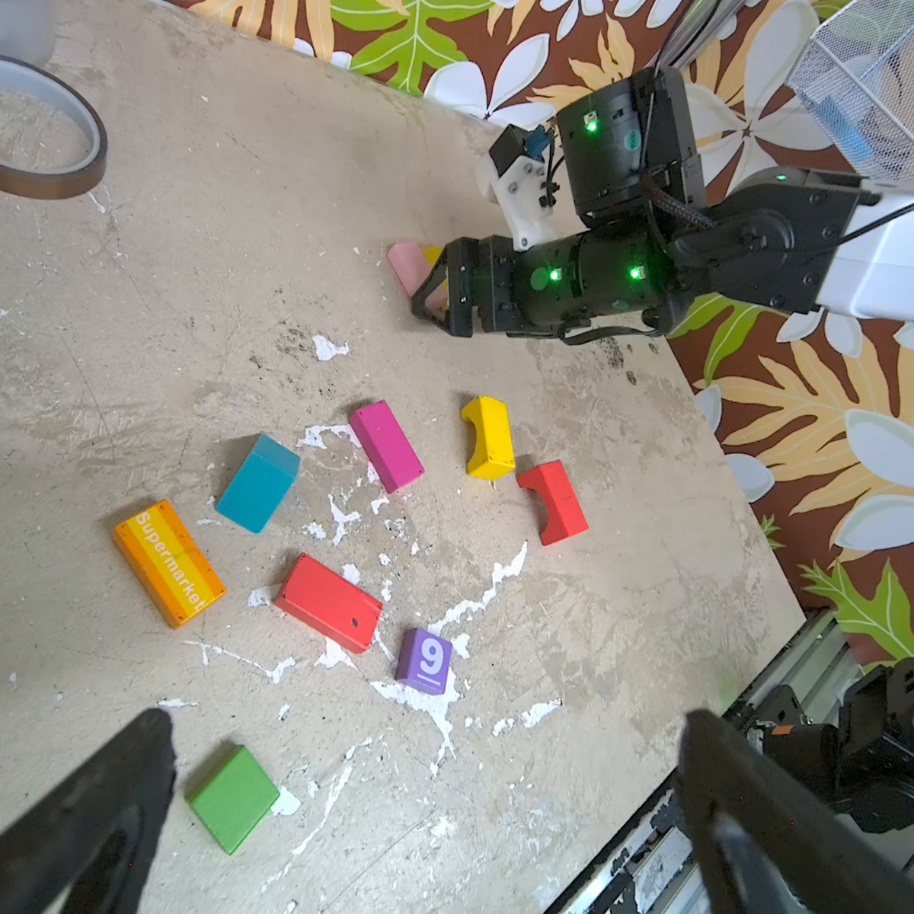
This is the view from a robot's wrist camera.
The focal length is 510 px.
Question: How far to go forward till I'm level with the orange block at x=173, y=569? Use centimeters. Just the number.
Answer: 14.9

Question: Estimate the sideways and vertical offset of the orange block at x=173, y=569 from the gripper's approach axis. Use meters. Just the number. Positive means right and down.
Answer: (-0.127, 0.080)

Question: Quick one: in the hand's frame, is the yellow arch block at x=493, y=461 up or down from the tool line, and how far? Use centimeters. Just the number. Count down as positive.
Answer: 9.9

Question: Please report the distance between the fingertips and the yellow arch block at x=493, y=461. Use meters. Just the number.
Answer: 0.315

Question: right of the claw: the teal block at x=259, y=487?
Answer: Nope

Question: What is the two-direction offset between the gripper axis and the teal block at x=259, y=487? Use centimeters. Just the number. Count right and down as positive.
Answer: (-9.5, 6.5)

